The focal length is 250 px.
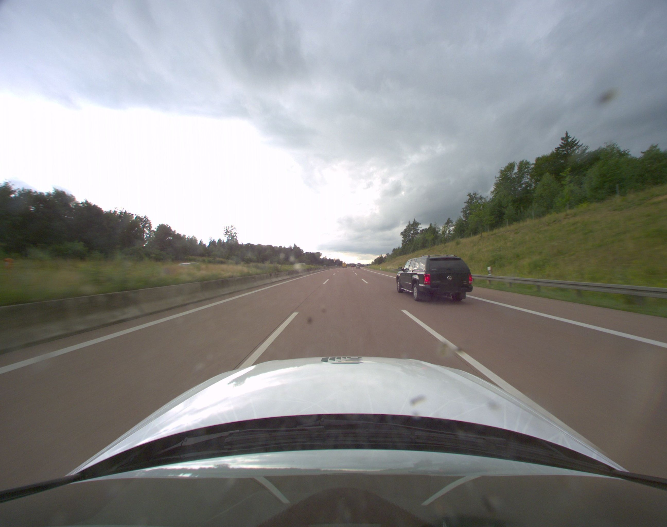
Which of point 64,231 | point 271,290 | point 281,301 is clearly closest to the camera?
point 281,301

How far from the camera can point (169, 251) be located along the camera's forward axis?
60369mm

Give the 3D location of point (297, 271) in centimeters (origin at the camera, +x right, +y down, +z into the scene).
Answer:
(-559, 124, 3394)

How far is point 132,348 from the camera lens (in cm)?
460

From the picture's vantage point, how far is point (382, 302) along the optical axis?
9.71 metres

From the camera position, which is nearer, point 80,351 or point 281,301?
point 80,351

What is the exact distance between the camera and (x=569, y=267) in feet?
48.7

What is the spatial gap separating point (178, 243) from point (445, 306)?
67.7 m

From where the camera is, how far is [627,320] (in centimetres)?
633

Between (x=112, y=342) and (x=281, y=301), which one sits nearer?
(x=112, y=342)

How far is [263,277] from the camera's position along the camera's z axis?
781 inches

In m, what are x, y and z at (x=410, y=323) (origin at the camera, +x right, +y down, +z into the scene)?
(1.83, 1.53, 6.30)

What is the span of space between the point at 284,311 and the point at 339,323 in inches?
99.3

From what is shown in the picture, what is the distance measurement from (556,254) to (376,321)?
1939cm

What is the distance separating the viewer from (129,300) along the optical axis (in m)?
7.38

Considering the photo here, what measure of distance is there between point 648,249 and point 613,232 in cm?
438

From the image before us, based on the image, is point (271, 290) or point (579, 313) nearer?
point (579, 313)

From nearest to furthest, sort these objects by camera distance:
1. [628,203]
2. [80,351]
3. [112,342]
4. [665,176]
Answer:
[80,351], [112,342], [628,203], [665,176]

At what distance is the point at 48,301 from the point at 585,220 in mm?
32444

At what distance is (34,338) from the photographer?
4.97 m

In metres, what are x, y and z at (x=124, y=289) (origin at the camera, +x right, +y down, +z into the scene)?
(-6.36, 0.82, 7.44)

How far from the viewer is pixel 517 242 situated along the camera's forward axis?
2617 cm

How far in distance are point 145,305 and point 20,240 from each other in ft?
147
